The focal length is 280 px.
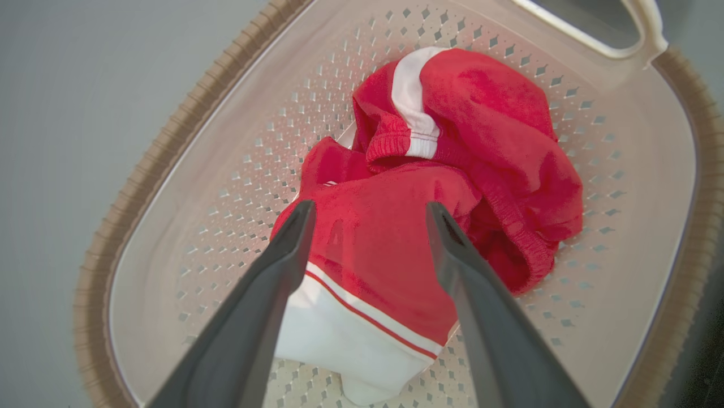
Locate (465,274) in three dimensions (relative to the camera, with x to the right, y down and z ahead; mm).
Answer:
(27, 21, 73)

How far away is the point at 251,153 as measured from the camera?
161mm

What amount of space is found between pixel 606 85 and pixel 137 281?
0.909ft

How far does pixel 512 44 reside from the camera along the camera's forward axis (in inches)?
7.18

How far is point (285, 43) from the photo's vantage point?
0.14 m

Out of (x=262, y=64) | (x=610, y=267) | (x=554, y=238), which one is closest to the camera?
(x=262, y=64)

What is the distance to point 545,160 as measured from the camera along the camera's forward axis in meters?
0.18

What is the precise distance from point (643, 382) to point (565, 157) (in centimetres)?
12.6

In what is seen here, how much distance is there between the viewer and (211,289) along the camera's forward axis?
164mm

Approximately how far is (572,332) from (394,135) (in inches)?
6.62

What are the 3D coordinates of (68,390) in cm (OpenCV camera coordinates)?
(-28.7, 18.9, 24.5)

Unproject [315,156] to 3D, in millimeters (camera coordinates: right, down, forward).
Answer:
(-38, -32, 224)

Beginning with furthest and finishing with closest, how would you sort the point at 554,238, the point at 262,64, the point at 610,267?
the point at 554,238, the point at 610,267, the point at 262,64

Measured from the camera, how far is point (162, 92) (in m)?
0.29

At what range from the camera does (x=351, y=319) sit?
0.18 m

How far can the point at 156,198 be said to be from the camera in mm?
122

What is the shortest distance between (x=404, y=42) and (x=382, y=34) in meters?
0.02

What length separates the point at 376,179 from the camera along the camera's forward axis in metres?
0.20

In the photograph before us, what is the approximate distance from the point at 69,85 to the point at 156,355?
34.7 centimetres

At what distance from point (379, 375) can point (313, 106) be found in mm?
186

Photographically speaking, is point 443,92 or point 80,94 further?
point 80,94

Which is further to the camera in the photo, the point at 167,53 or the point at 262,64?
the point at 167,53
